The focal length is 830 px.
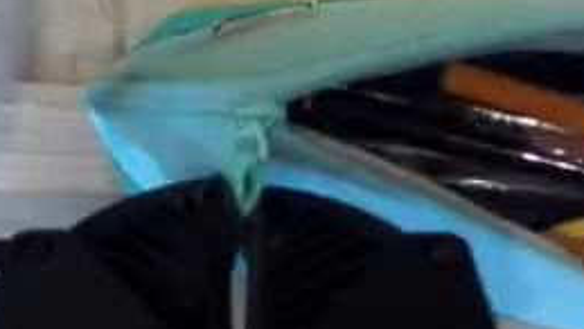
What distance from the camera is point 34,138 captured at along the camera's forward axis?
306mm

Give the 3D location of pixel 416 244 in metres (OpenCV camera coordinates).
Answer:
(0.023, 0.015, 0.159)

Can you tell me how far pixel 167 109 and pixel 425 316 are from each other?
10.0 cm

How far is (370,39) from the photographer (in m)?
0.214

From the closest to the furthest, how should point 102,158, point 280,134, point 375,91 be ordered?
point 280,134
point 375,91
point 102,158

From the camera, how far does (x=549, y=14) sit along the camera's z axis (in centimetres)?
21.1

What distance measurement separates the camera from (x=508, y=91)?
254 mm

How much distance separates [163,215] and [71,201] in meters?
0.139

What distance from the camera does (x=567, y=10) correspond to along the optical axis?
0.690ft

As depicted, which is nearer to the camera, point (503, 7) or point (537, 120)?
point (503, 7)

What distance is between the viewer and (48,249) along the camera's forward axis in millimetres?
168

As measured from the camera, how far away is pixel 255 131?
0.201 metres

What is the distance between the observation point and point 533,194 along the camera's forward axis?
10.27 inches

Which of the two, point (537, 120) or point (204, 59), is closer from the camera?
point (204, 59)

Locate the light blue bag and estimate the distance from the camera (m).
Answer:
[244, 46], 0.225 m

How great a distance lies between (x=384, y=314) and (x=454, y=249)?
0.077 feet

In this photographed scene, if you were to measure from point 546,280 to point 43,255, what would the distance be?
0.409ft

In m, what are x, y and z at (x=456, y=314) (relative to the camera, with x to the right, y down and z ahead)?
(0.027, 0.025, 0.140)
